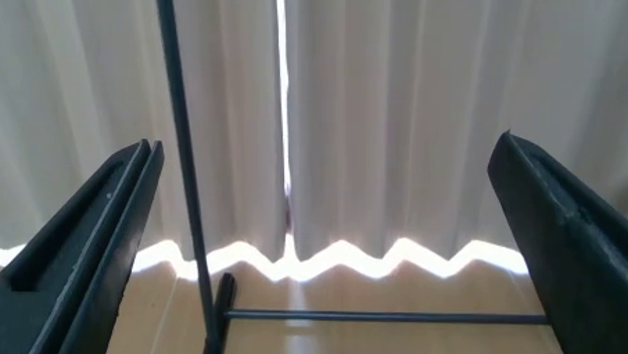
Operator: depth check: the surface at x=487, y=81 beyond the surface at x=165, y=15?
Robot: Yes
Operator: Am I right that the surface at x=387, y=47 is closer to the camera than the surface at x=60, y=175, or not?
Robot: Yes
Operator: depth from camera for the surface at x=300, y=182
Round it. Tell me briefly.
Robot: Approximately 101cm.
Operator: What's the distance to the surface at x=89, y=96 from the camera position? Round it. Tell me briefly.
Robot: That's 93cm.
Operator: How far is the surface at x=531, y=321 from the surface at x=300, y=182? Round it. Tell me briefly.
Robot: Best guess: 57cm.
